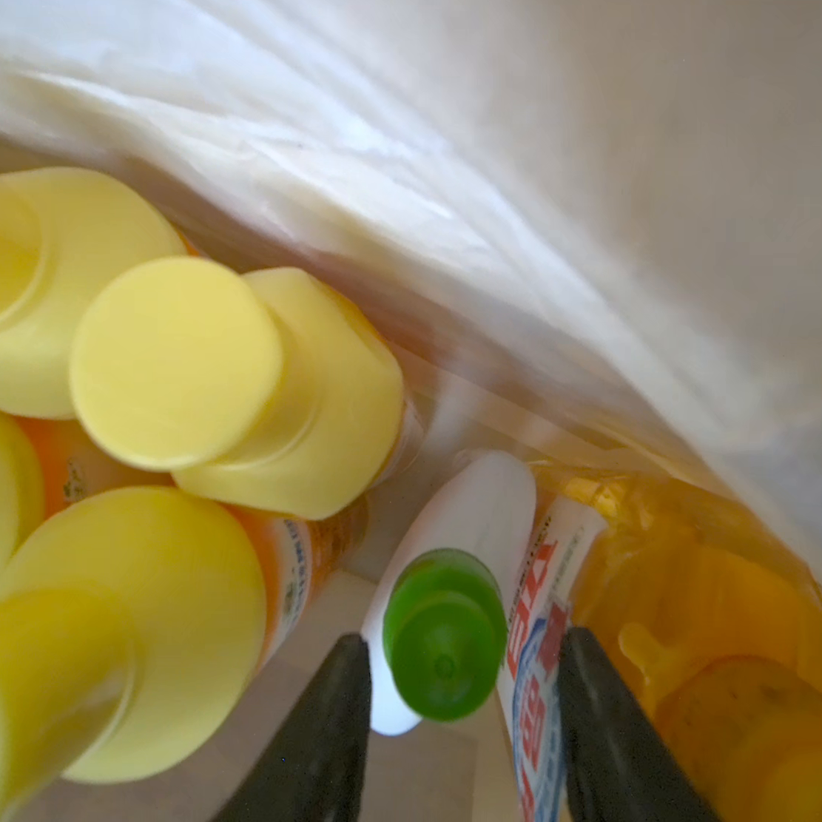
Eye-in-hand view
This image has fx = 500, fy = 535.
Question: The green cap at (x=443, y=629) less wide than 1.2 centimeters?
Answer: nope

